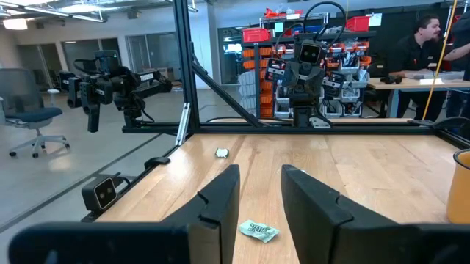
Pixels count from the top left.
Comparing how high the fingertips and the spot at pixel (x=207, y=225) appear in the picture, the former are higher.
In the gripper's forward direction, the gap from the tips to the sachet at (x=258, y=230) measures 174mm.
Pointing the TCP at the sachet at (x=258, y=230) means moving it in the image down.
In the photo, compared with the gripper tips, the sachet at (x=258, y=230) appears lower.
